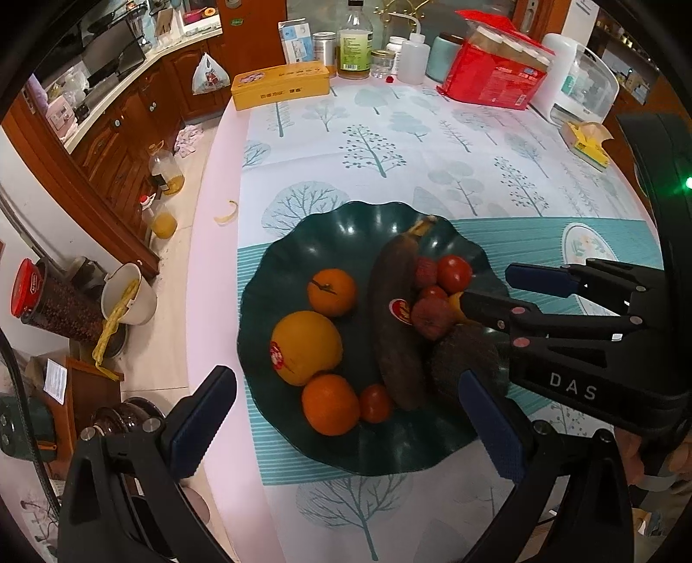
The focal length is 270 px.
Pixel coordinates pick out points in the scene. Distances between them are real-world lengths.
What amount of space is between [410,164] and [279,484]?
38.5cm

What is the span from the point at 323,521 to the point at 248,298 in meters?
0.203

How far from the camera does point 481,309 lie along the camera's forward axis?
13.4 cm

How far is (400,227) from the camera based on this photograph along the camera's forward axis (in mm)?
253

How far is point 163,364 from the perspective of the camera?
90.1 cm

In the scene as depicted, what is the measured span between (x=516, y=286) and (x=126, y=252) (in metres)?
1.265

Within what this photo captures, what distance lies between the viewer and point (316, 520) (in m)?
0.163

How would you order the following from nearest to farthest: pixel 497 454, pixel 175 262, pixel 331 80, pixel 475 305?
pixel 497 454, pixel 475 305, pixel 331 80, pixel 175 262

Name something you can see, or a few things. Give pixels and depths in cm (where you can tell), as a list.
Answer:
- dark green scalloped plate (303, 243): 23.8 cm
- red package (498, 78)
- dull red fruit (430, 318): 18.8 cm
- bin (52, 303)
- yellow box (281, 85): 36.0 cm
- brown banana (396, 312): 19.1 cm

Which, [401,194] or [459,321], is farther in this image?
[401,194]

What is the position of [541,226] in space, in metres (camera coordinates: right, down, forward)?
(0.275, -0.094, 0.290)

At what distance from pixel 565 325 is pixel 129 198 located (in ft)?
4.756

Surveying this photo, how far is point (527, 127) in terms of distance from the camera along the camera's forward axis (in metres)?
0.414

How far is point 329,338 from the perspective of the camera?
0.185 meters

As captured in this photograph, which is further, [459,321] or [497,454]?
[459,321]

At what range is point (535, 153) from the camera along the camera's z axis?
367mm

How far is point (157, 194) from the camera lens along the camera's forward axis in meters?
1.177

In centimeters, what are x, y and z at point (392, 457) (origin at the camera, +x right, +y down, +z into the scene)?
(3.5, 12.1, 16.9)
